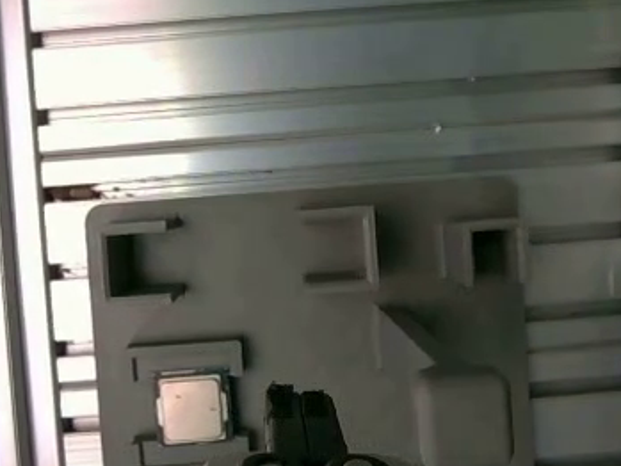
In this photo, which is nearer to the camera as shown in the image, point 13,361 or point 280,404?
point 280,404

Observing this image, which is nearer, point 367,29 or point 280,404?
point 280,404

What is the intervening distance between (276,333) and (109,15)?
0.603 ft

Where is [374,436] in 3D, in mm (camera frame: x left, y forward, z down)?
(-32, 365, 103)

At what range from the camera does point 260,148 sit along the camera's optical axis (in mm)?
361

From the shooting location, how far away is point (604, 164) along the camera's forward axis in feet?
1.211

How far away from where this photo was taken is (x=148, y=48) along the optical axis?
0.353 meters

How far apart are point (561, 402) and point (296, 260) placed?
156 mm

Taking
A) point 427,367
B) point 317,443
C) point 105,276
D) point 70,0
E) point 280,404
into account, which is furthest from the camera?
point 70,0

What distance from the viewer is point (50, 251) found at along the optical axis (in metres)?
0.358

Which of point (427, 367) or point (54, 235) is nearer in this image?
point (427, 367)

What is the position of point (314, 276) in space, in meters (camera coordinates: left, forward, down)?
(-0.001, 0.350, 0.021)

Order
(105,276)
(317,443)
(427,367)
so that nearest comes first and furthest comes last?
(317,443), (427,367), (105,276)

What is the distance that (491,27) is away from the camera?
0.362 metres

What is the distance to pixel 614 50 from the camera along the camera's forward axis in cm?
36.5

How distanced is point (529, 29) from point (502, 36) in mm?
14

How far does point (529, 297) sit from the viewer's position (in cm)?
37.2

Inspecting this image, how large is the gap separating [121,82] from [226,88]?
5.4 cm

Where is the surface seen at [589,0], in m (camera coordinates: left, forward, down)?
(-0.143, 0.363, -0.119)

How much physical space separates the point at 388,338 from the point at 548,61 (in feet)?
0.542

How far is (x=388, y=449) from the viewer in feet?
1.201

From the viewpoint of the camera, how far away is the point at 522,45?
363 mm

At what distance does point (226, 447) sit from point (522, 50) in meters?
0.250
